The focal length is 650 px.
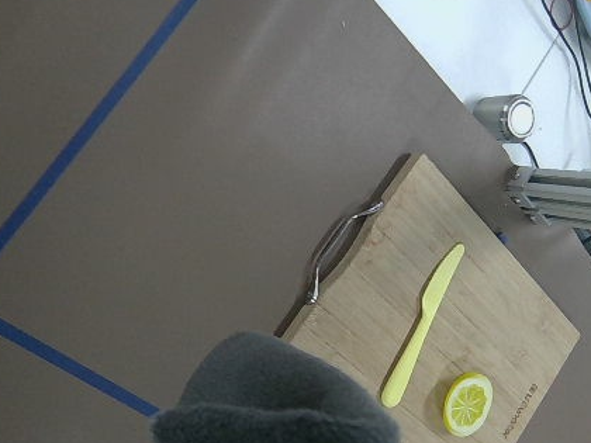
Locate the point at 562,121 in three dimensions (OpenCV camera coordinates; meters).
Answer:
(0.352, -0.132, 0.869)

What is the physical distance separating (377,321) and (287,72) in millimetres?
241

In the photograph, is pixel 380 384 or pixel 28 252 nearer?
pixel 28 252

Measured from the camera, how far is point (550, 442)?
30.79 inches

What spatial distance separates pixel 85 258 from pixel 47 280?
1.23 inches

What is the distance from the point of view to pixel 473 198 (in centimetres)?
66.7

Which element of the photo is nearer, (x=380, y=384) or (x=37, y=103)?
(x=37, y=103)

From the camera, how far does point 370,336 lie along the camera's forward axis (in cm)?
61.0

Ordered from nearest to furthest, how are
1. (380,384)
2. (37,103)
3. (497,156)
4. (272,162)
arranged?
(37,103) → (272,162) → (380,384) → (497,156)

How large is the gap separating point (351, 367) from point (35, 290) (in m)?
0.286

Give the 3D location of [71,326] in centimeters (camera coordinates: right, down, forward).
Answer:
(-16.9, 7.9, 48.9)

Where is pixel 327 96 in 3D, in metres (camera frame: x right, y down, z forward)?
(0.027, -0.109, 0.572)

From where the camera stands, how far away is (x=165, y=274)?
1.708ft

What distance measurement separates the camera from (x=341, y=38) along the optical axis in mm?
572

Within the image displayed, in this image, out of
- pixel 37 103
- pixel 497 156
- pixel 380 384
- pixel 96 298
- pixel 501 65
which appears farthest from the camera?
pixel 501 65

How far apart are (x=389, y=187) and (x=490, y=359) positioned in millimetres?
229

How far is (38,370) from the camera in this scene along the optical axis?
1.580ft

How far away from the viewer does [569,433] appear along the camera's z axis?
797 mm

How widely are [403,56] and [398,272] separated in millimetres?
199

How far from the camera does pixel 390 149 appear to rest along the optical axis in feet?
2.010

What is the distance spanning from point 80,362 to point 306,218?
220mm

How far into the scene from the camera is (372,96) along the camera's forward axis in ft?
1.951

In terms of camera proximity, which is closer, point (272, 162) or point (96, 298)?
point (96, 298)
